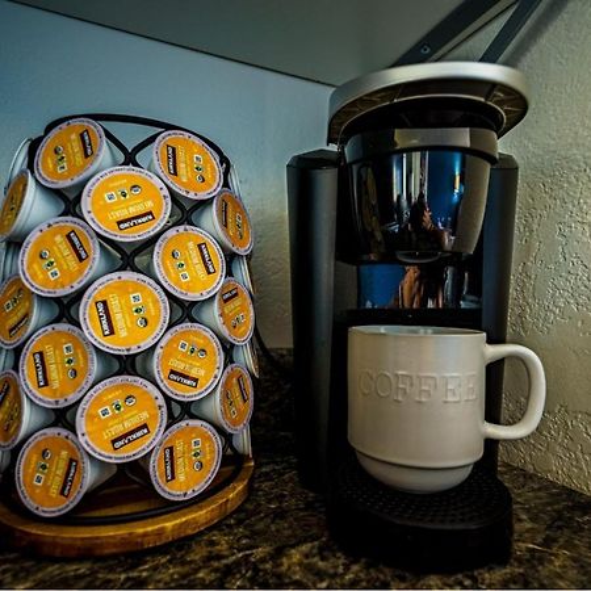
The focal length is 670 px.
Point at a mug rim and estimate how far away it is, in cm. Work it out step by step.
Position in the image: (413, 330)
Edge pixels: (350, 328), (483, 332)
Size in the image = √((483 − 350)² + (332 − 328)²) = 133 px
True size ≈ 9.0 cm
Distance from the camera = focal length × true size / size in the image = 670 × 9.0 / 133 = 45.3 cm
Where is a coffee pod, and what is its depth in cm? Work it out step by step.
Position in the image: (57, 473)
Edge pixels: (16, 487), (110, 464)
Size in the image = √((110 − 16)² + (487 − 464)²) = 97 px
True size ≈ 5.7 cm
Distance from the camera = focal length × true size / size in the image = 670 × 5.7 / 97 = 39.4 cm
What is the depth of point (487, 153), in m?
0.405
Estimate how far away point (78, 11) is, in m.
0.571
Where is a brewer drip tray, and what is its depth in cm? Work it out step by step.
Position in the image: (422, 522)
Edge pixels: (327, 511), (511, 531)
Size in the image = √((511 − 327)² + (531 − 511)²) = 185 px
True size ≈ 10.5 cm
Distance from the camera = focal length × true size / size in the image = 670 × 10.5 / 185 = 38.0 cm
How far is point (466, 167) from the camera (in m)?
0.402
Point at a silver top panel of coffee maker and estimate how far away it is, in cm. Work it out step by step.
Position in the image: (431, 86)
Edge pixels: (331, 99), (525, 86)
Size in the image = √((525 − 331)² + (99 − 86)²) = 194 px
True size ≈ 11.2 cm
Distance from the camera = focal length × true size / size in the image = 670 × 11.2 / 194 = 38.7 cm
